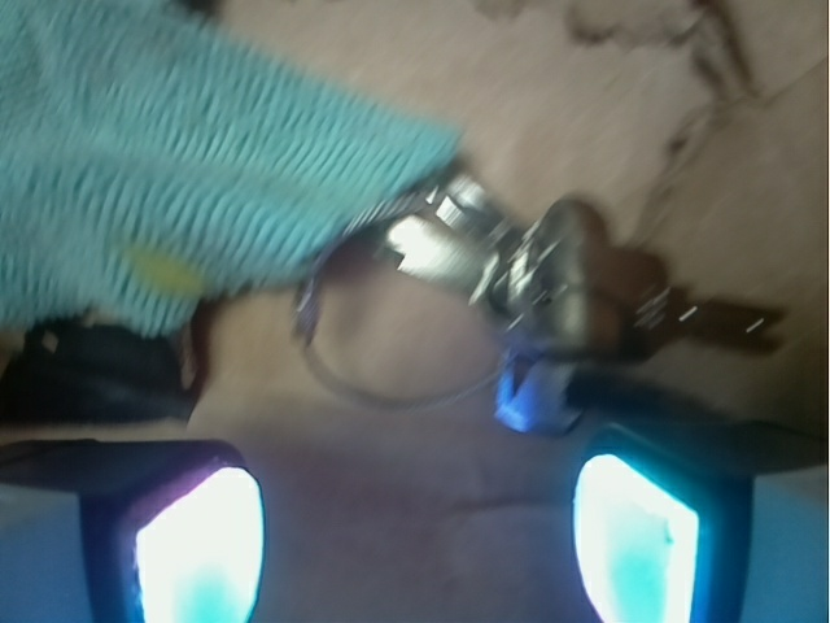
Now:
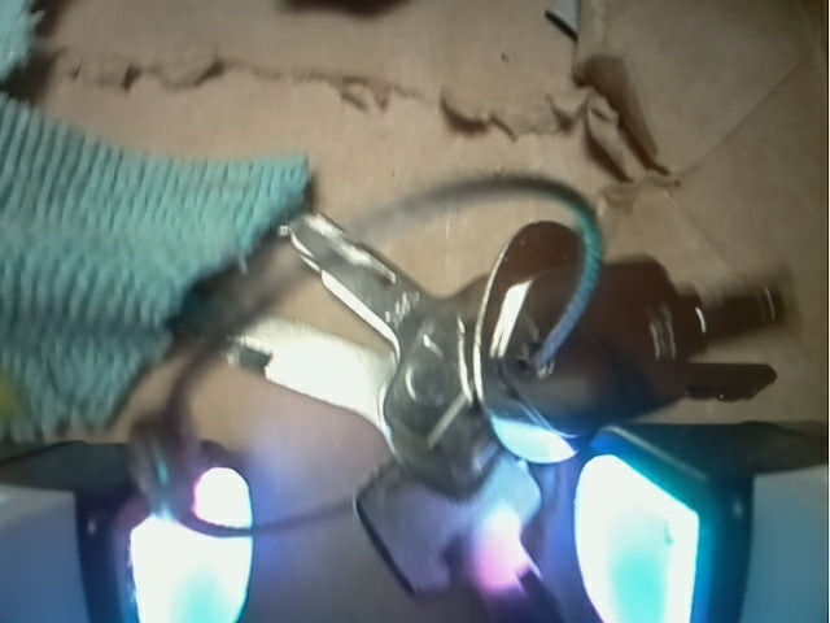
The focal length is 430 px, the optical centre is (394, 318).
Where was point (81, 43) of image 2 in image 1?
out of view
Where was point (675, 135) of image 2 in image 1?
[772, 61]
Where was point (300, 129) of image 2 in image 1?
[441, 37]
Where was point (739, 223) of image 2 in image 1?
[813, 148]
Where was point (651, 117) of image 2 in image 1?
[754, 41]
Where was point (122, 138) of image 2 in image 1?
[296, 45]
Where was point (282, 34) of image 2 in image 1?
out of view
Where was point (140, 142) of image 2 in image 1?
[311, 49]
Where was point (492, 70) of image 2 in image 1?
out of view
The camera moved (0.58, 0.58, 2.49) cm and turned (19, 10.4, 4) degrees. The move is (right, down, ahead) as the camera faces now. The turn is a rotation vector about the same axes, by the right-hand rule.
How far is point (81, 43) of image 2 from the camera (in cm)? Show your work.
Same point in image 1: out of view, so can't triangulate
Depth by eye ≈ 6.8 cm
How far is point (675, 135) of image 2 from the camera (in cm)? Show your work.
Same point in image 1: (772, 61)
Lens distortion: too large to triangulate
Depth by eye ≈ 7.0 cm
